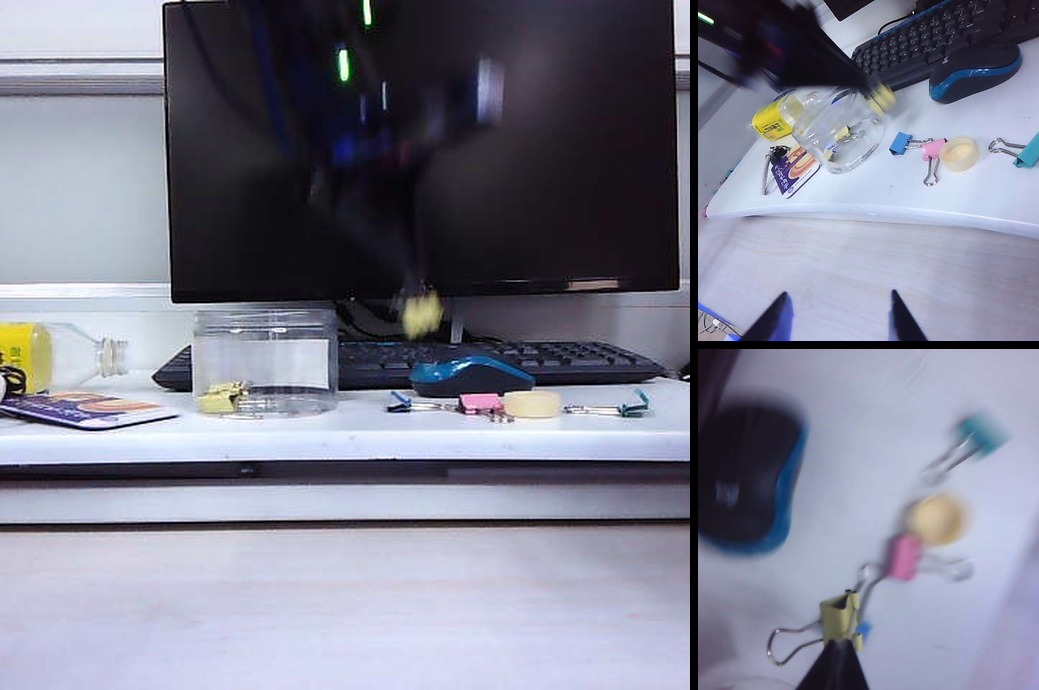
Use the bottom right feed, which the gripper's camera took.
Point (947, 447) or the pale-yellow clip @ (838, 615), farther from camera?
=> Point (947, 447)
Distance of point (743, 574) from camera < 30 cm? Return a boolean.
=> True
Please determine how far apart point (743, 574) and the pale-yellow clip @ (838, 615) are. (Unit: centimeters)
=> 9.9 cm
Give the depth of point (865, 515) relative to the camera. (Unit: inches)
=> 7.7 in
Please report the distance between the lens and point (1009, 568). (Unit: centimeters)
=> 19.6 cm
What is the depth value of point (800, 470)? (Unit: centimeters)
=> 19.9 cm
